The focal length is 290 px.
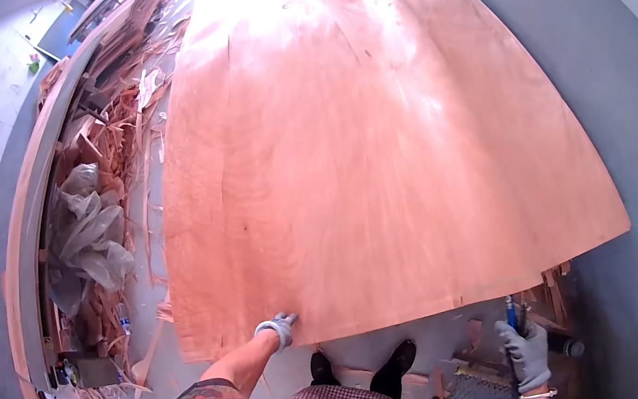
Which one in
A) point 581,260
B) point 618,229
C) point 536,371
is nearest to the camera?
point 536,371

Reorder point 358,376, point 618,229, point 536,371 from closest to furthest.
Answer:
point 536,371 < point 618,229 < point 358,376

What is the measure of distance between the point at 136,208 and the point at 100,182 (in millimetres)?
354

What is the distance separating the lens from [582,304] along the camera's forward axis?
0.69 meters

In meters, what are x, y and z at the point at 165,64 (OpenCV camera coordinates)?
(-1.563, -1.364, 2.336)

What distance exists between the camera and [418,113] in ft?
2.01

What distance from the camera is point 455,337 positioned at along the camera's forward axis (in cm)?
97.8

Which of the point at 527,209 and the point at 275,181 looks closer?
the point at 527,209

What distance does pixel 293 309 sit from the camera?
681mm

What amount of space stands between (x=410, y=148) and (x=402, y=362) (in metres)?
0.85

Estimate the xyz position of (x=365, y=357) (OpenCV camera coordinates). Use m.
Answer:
(0.177, 0.644, 1.039)

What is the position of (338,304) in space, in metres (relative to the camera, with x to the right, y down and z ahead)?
(0.044, 0.248, 0.646)

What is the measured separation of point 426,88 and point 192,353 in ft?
3.06

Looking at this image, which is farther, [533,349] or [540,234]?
[540,234]

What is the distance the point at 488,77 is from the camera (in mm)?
695

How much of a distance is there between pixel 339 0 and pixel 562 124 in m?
0.88

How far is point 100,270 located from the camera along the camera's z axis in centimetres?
154.4

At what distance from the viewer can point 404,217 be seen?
629mm

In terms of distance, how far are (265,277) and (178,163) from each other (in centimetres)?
51.0

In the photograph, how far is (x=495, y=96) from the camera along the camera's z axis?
67.7cm

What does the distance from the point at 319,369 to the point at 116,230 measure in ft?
5.29

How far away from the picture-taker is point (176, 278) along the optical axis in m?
0.79
